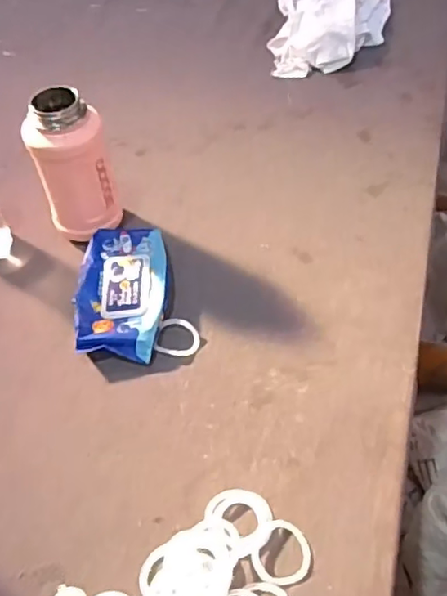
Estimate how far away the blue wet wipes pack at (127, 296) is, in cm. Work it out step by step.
Opposite edges: (133, 228), (133, 362)
True size ~ 17.7 cm
Size in pixels = 362 - 228 = 134 px
Focal length ~ 590 px
Depth = focal length * true size / size in pixels = 590 * 17.7 / 134 = 77.9 cm
